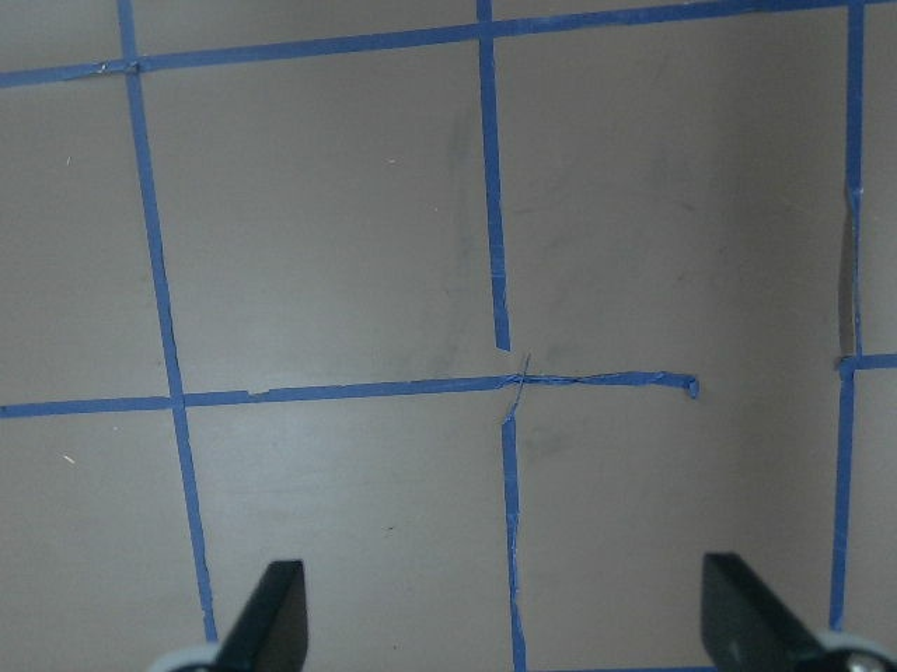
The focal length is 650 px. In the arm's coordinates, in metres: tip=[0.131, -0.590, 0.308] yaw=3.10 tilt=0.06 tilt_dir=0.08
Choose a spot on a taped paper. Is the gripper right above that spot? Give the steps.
Taped paper: pixel (506, 378)
Spot straight below the gripper: (495, 370)
Gap right in the picture ≈ 0.008 m
Gap up in the picture ≈ -0.006 m
Picture right, in the arm's axes = (cos(yaw), sin(yaw)) = (cos(3.10), sin(3.10)) = (-0.999, 0.042)
Picture up, in the arm's axes = (-sin(yaw), cos(yaw)) = (-0.042, -0.999)
Move = gap right × picture right + gap up × picture up = 0.008 × (-0.999, 0.042) + (-0.006) × (-0.042, -0.999) = (-0.008, 0.006) m
Goal = tip + move = (0.131, -0.590) + (-0.008, 0.006) = (0.123, -0.584) m
Length of the move = √((-0.008)² + 0.006²) = 0.010 m
Lined up (within 0.02 m)? 0.010 < 0.02, so yes
